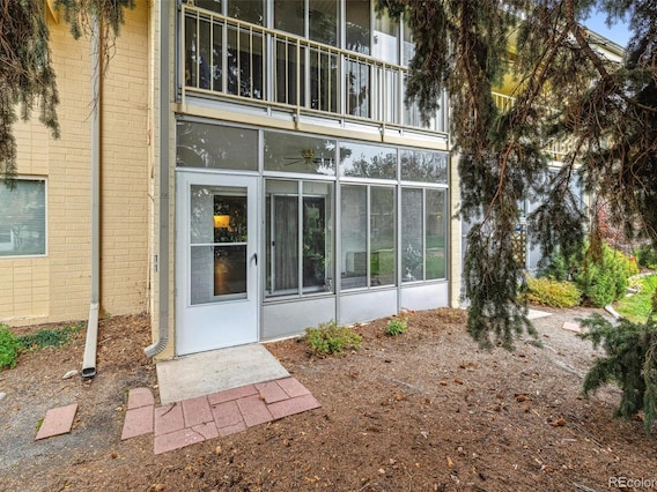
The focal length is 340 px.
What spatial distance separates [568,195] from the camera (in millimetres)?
2631

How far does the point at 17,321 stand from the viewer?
5.03 m

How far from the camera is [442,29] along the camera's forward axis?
9.26ft

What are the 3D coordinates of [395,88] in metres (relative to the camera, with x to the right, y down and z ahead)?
(1.15, -2.76, 5.96)

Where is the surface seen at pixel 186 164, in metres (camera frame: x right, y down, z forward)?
(-1.76, -1.01, 4.09)

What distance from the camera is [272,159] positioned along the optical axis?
4.69 m

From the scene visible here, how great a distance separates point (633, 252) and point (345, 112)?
4066 millimetres

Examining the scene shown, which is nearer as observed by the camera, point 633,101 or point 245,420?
point 633,101

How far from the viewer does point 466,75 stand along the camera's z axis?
278 centimetres

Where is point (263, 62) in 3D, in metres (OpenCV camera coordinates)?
(-0.94, -2.61, 4.75)

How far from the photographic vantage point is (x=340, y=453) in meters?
2.45

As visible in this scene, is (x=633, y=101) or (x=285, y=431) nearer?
(x=633, y=101)

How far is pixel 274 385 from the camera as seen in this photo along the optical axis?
11.5 feet

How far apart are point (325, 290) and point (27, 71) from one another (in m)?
4.11

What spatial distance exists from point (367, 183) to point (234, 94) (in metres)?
2.43

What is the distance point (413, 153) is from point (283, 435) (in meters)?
5.12

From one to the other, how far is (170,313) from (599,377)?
4.29 meters

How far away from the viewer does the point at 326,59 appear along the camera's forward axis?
528 centimetres

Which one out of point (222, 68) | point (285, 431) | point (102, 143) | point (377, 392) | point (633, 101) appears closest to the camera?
point (633, 101)

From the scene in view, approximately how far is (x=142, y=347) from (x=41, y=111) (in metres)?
3.17

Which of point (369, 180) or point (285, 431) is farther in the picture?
point (369, 180)

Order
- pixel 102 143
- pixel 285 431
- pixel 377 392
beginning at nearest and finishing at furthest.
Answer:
pixel 285 431, pixel 377 392, pixel 102 143

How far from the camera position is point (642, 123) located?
2.27 m
